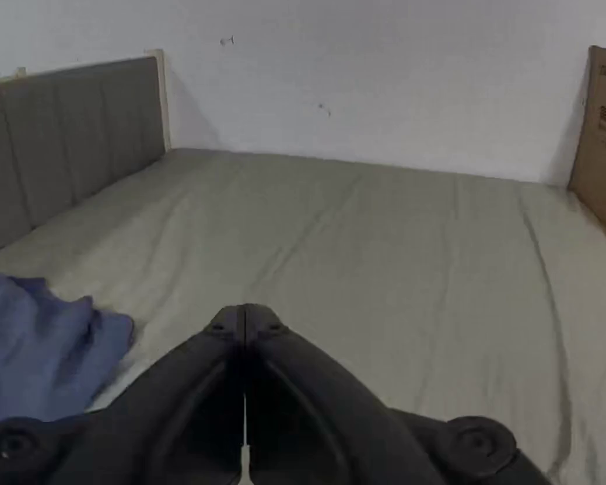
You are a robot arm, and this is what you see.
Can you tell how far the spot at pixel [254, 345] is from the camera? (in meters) 0.090
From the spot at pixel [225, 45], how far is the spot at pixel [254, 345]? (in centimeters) 109.2
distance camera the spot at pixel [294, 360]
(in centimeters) 8.3
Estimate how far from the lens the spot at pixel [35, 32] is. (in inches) 38.2
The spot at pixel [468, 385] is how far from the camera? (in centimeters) 38.4
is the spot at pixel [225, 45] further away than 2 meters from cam No
